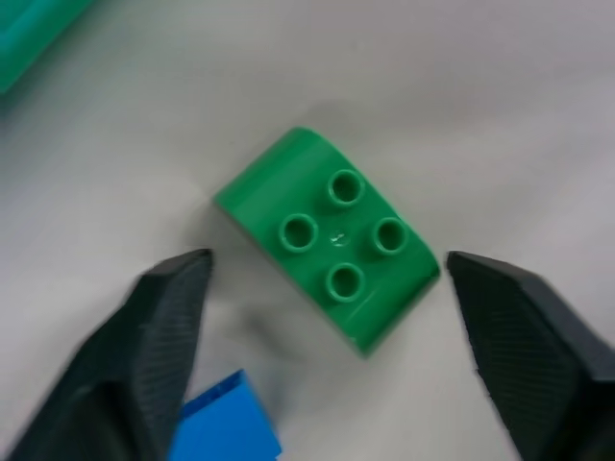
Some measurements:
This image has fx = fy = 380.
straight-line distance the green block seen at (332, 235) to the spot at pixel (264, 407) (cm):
5
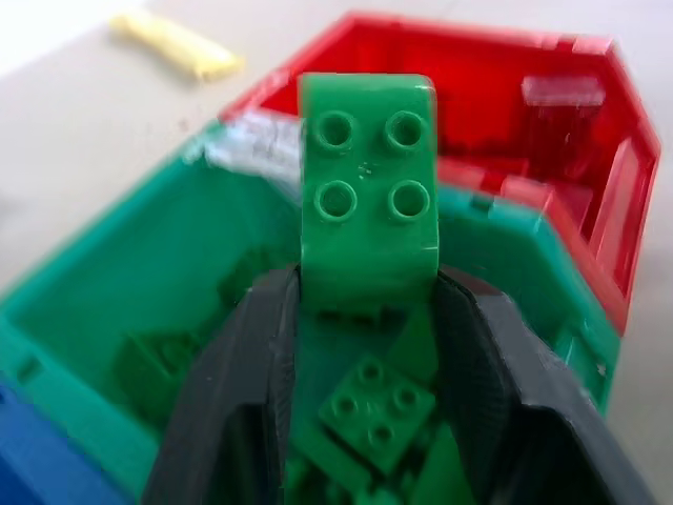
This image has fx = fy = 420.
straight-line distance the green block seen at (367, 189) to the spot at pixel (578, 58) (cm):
16
